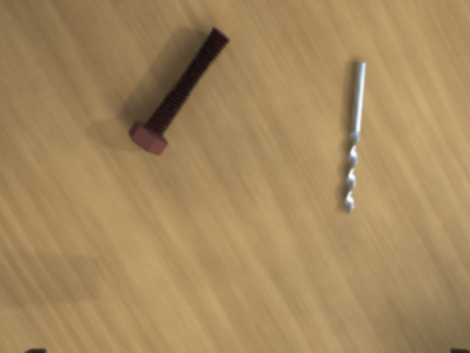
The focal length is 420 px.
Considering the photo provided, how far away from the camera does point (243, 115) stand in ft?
0.515

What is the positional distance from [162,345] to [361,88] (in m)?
0.127

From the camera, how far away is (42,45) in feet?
0.512

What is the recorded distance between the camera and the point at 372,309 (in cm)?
16.6

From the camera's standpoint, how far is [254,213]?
162mm

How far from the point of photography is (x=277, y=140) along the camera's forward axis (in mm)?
158

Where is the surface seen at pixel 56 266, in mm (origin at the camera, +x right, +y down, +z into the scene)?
(-71, 36, 168)

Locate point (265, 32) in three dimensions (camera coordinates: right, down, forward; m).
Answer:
(0.011, -0.053, 0.153)

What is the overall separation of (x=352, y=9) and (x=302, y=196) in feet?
0.231

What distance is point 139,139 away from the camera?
147 mm

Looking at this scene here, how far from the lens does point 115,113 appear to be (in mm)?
159

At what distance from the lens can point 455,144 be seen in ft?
0.511

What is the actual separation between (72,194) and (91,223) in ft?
0.044

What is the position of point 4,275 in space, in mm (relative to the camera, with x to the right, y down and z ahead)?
(-93, 40, 169)

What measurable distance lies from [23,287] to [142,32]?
11.2 centimetres

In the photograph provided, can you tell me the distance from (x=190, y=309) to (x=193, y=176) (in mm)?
54

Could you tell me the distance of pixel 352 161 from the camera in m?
0.156
